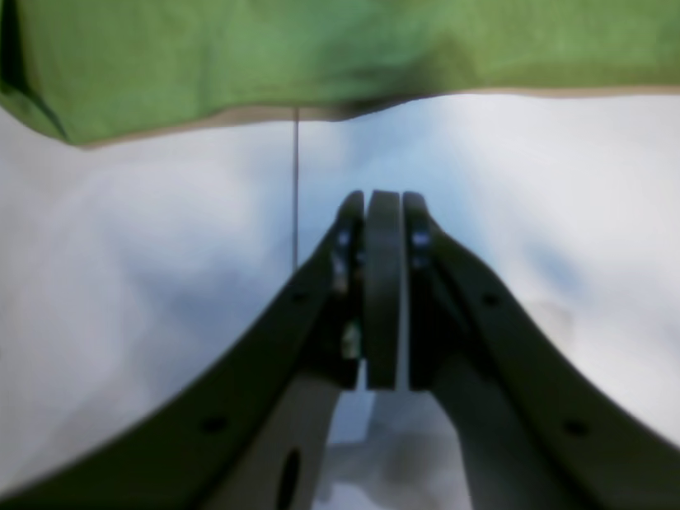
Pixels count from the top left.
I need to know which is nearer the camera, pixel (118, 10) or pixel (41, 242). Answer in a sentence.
In the depth comparison of pixel (118, 10) and pixel (41, 242), the closer one is pixel (118, 10).

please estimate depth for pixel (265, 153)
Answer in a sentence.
The distance between the lens and pixel (265, 153) is 17.3 cm.

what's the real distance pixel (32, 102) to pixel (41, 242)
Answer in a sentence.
Pixel (32, 102) and pixel (41, 242) are 5.7 cm apart.

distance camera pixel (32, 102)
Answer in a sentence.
The z-distance from the camera to pixel (32, 102) is 19.2 cm.

